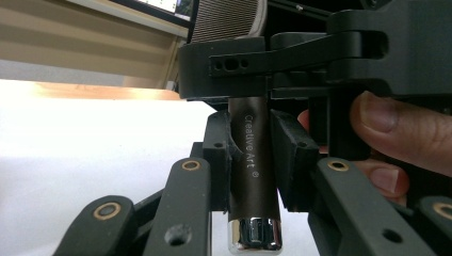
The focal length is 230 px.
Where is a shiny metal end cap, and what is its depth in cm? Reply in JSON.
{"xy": [255, 232], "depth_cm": 7.7}
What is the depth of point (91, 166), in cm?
21.7
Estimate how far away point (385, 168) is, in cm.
11.9
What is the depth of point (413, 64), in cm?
7.4
